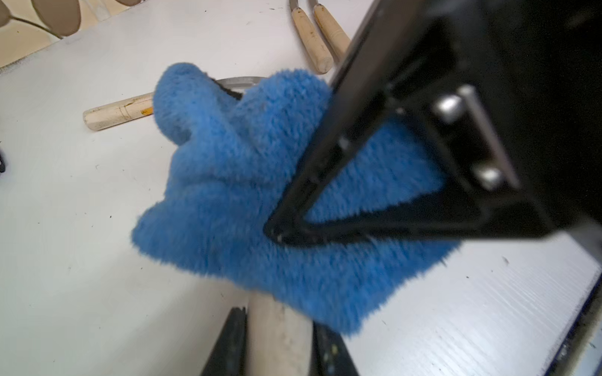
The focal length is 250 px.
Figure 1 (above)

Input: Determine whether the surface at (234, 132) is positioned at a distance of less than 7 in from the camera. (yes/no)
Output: Yes
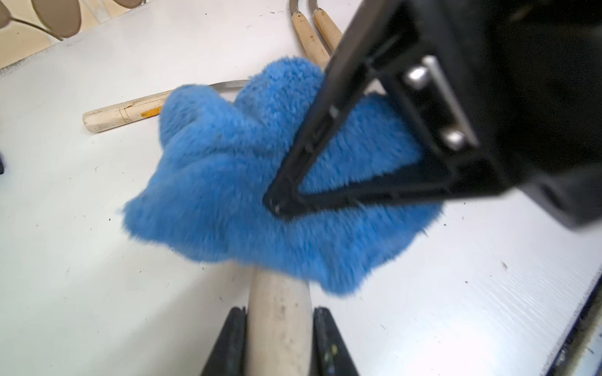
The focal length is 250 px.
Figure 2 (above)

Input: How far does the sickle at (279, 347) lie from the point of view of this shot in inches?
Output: 3 in
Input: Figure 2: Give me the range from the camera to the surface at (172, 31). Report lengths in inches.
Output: 16 in
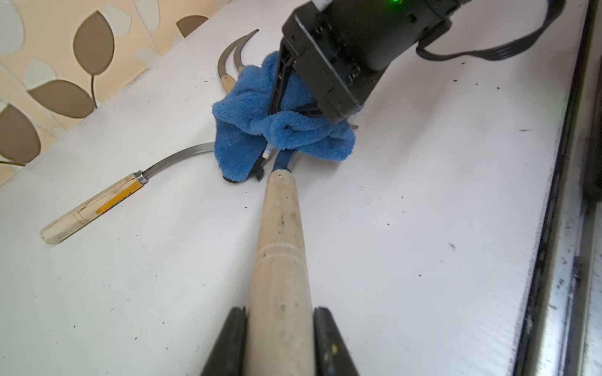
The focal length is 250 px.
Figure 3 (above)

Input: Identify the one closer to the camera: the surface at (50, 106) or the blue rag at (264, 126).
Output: The blue rag at (264, 126)
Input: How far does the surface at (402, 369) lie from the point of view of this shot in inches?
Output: 7 in
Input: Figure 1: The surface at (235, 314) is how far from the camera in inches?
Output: 3 in
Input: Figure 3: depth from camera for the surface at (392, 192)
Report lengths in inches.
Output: 10 in
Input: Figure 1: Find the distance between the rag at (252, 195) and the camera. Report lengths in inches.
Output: 4 in
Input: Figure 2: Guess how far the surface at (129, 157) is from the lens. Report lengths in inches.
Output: 11 in
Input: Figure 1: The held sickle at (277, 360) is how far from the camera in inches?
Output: 3 in
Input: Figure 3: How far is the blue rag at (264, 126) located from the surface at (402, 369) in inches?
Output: 8 in
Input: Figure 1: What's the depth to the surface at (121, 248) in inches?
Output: 9 in
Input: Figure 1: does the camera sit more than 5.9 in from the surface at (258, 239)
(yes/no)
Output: No
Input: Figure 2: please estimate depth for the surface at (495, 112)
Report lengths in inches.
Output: 3 in
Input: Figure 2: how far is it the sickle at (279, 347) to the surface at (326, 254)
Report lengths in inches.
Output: 2 in
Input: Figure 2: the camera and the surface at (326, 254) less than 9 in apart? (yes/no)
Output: Yes
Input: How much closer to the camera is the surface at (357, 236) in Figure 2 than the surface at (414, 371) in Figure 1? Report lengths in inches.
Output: 3 in
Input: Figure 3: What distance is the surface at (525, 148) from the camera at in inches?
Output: 10 in
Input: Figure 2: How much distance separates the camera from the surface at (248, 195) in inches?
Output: 4 in
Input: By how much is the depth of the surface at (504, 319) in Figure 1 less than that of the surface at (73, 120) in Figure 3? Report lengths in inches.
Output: 11 in
